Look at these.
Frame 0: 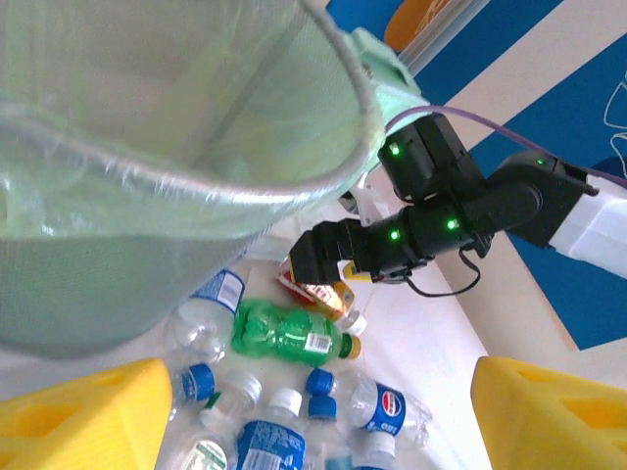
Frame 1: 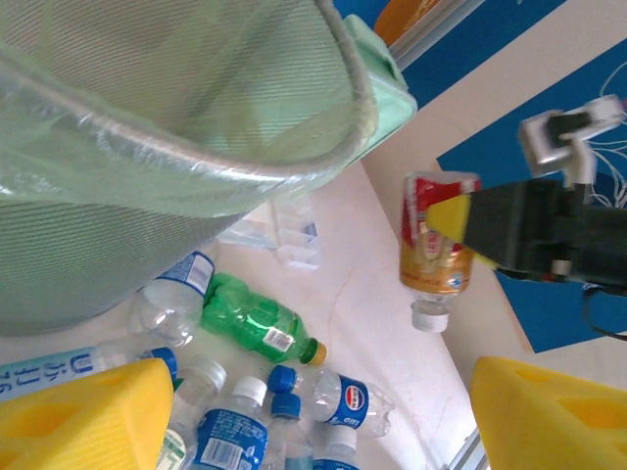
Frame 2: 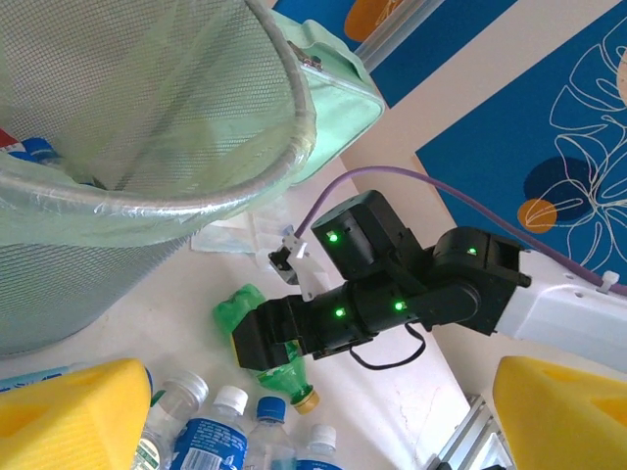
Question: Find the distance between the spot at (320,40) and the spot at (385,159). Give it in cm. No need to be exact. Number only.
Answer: 44

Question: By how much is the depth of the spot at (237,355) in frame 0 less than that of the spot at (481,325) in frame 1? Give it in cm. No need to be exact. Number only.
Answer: 34

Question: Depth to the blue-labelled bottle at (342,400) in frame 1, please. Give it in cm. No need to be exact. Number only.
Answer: 42

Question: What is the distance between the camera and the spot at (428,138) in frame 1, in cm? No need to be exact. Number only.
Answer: 80

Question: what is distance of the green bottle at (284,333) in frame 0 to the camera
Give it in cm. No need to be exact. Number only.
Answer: 40

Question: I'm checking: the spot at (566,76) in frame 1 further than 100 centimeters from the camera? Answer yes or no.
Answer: No

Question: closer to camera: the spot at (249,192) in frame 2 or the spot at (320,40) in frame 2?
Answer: spot at (249,192) in frame 2

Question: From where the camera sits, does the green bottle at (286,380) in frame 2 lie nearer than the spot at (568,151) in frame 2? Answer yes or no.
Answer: Yes

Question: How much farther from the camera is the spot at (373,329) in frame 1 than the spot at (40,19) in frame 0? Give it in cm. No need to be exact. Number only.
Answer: 33

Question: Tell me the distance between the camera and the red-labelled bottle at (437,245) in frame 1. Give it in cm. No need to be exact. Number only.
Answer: 30

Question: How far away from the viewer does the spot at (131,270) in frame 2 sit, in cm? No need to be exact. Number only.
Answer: 23

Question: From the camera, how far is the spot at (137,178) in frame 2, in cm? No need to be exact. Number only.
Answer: 39

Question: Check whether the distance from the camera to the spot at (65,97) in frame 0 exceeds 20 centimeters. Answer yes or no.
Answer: Yes

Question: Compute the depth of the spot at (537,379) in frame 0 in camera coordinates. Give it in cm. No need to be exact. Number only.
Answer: 8

